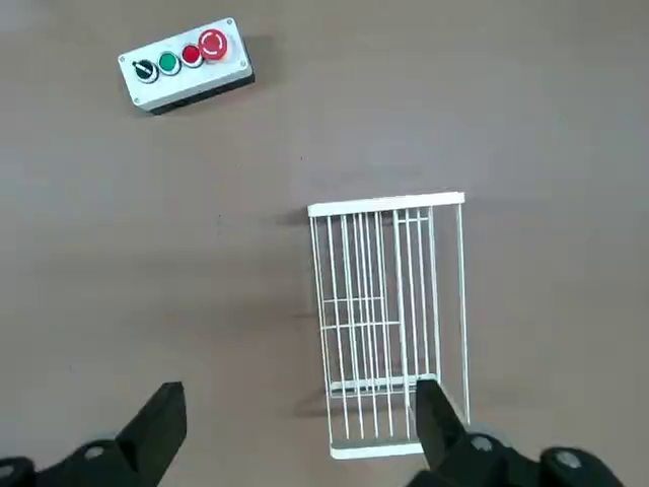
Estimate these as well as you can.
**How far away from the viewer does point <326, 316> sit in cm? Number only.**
63.5

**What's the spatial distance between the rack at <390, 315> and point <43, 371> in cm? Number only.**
58.8

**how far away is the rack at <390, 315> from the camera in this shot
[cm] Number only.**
63.5

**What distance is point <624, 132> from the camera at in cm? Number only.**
59.7

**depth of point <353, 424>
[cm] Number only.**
65.6

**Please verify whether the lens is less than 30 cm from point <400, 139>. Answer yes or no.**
no

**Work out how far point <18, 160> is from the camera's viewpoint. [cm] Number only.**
61.3

